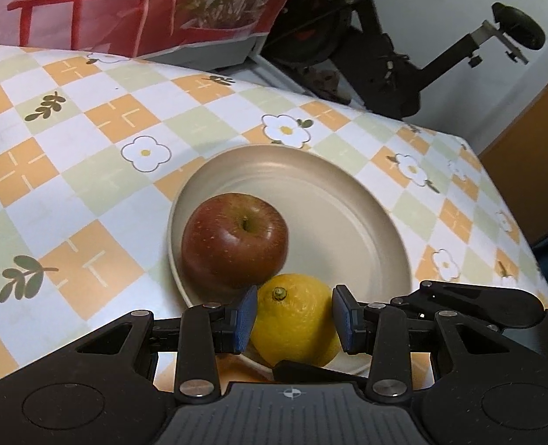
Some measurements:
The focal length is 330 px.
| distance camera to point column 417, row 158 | 43 cm |
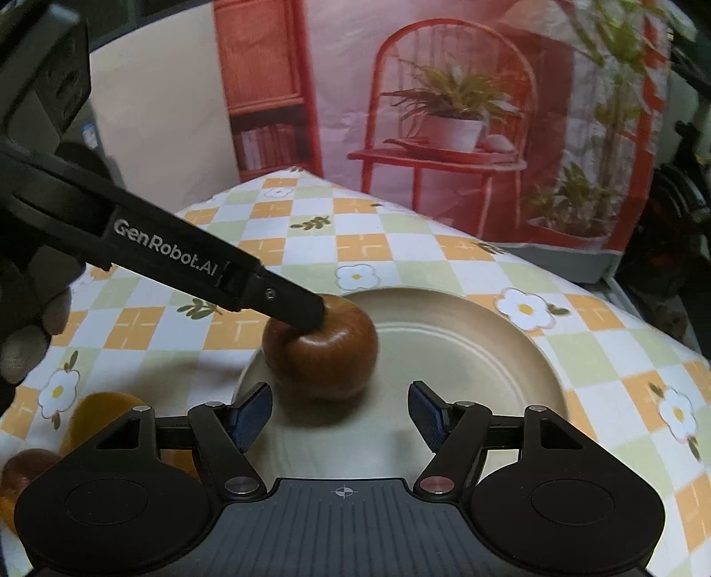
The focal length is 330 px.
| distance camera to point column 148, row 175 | 101 cm |
